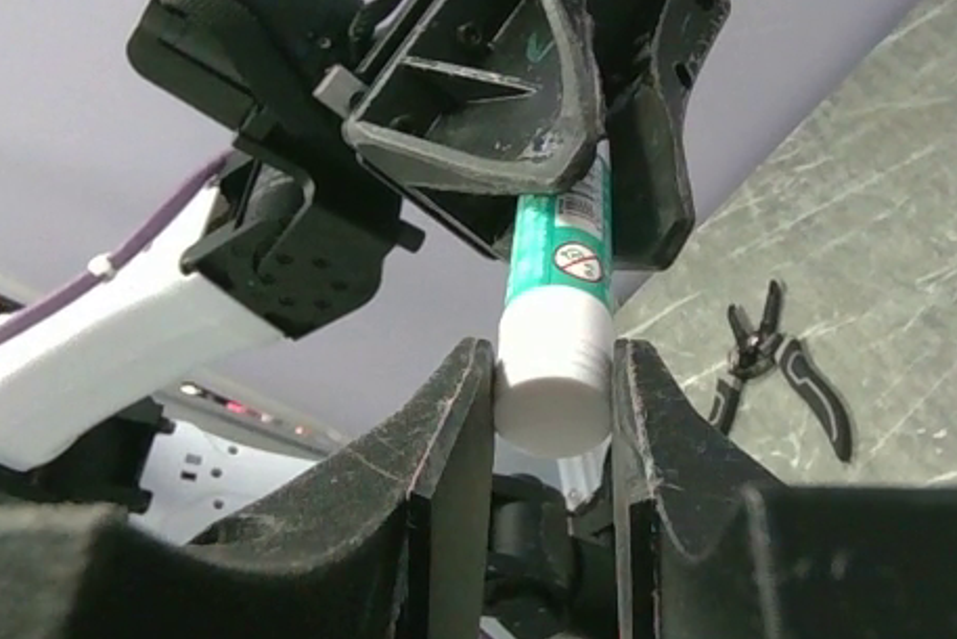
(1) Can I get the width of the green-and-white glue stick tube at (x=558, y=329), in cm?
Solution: 1.8
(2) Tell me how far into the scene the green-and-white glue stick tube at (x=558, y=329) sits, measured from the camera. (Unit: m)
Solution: 0.146
